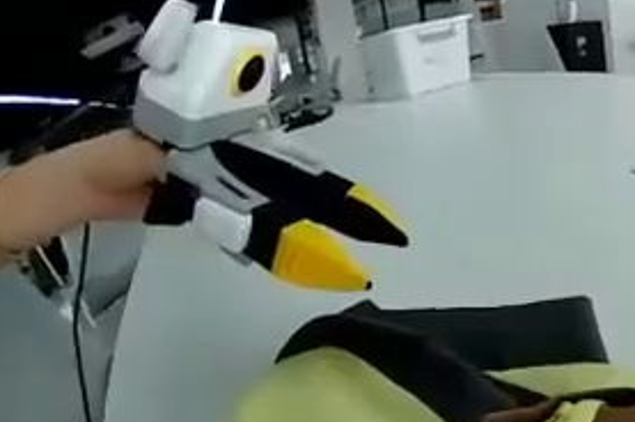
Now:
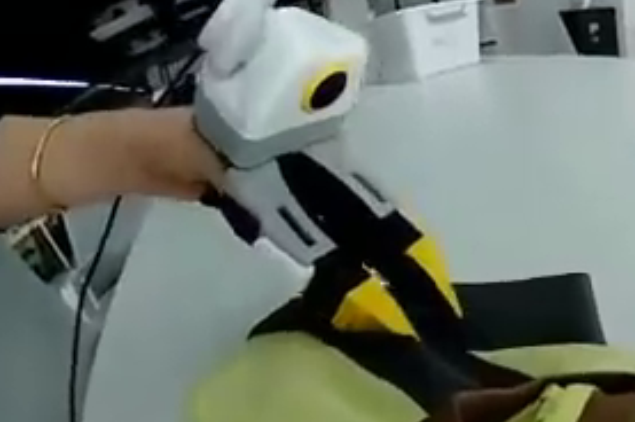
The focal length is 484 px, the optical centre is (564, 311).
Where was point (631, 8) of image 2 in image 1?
[618, 20]
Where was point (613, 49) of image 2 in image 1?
[600, 63]
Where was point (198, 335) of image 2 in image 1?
[214, 359]
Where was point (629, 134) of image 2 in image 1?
[620, 154]
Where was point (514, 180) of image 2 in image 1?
[512, 203]
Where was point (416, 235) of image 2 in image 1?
moved
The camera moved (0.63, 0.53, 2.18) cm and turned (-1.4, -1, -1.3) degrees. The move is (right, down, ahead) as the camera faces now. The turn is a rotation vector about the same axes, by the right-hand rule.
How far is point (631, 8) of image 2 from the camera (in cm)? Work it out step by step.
Same point in image 1: (618, 20)
Lens distortion: too large to triangulate
Estimated depth ≈ 235.8 cm
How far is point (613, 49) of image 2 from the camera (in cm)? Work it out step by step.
Same point in image 1: (600, 63)
Lens distortion: too large to triangulate
Estimated depth ≈ 243.4 cm
